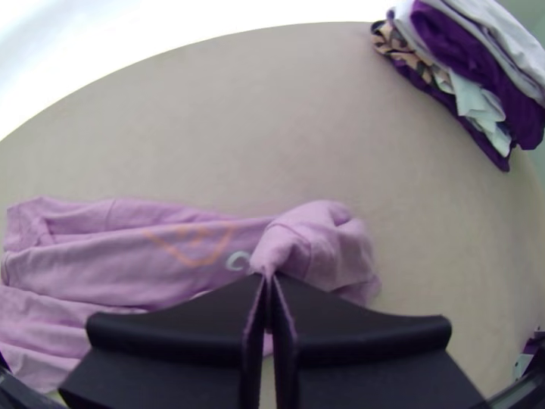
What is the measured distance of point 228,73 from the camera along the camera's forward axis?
29.1 cm

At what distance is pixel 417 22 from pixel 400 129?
0.15 m

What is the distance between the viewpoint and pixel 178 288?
7.84 inches

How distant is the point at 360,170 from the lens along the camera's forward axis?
0.27 m

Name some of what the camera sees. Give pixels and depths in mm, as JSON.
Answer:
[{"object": "t-shirt", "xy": [104, 258], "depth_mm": 192}]

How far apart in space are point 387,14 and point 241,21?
22.4cm

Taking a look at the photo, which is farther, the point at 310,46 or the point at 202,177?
the point at 310,46

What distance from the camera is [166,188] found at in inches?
9.42

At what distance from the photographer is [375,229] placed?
0.832 ft

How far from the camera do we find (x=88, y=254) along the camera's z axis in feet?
0.61

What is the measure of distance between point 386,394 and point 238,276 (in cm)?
18.2

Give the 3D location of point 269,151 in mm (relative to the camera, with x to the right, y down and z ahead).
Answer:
(-3, -54, 264)

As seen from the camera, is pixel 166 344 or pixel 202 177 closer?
pixel 166 344

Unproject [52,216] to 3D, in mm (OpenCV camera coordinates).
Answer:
(-230, 12, 201)

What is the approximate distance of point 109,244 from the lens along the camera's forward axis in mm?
193

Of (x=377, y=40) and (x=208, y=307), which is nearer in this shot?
(x=208, y=307)

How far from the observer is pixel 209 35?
0.31 metres

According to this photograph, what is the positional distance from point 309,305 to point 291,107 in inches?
10.32
